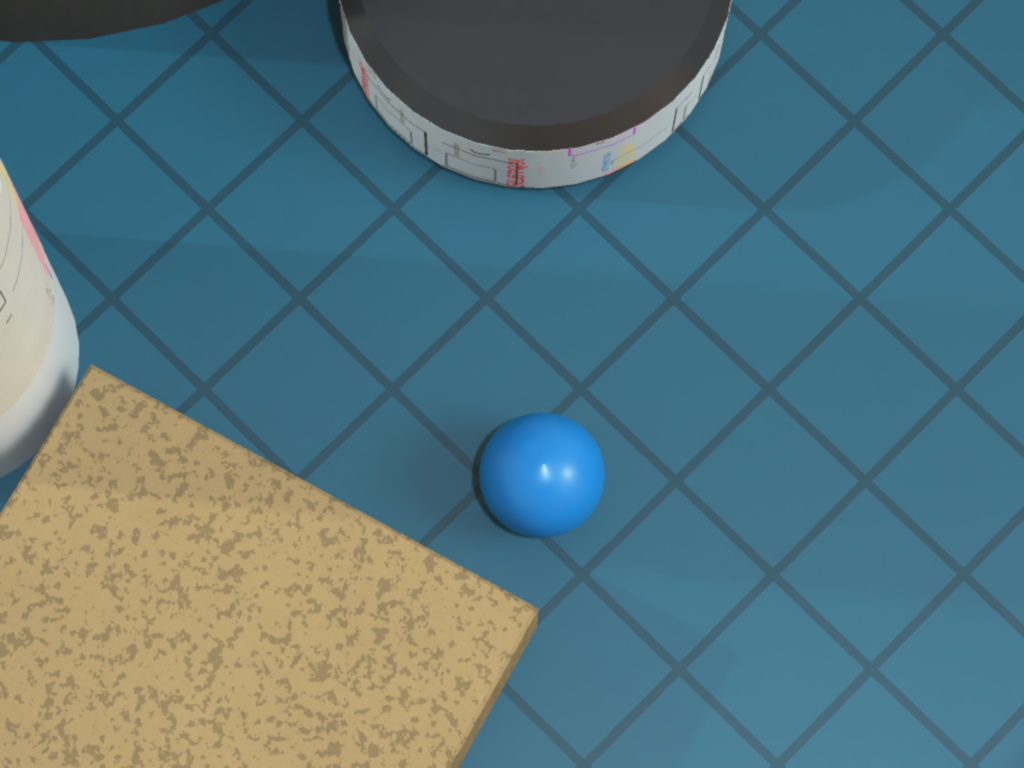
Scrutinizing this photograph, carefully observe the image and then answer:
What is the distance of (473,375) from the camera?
67.4cm

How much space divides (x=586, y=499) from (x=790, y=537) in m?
0.049

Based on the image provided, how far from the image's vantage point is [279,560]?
63.8 cm

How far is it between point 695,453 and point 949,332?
6.2 centimetres

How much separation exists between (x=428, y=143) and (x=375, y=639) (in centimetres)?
11.0

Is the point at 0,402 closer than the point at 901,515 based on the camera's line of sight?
Yes

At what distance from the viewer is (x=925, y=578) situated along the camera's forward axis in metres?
0.664

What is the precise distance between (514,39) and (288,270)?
0.072 meters

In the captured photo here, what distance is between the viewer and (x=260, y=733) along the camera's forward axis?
0.630 metres

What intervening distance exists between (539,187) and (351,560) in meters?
0.097

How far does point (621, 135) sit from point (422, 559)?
99 millimetres

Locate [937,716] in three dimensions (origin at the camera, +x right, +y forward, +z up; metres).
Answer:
(0.090, 0.657, -0.070)

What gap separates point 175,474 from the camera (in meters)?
0.643

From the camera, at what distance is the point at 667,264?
680 millimetres

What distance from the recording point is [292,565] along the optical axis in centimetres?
63.8

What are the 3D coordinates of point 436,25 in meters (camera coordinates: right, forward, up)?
(-0.016, 0.656, 0.075)

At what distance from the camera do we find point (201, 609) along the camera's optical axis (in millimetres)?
636

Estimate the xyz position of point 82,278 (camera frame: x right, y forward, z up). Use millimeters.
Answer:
(-93, 678, 23)

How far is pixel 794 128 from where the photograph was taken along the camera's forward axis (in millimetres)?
688
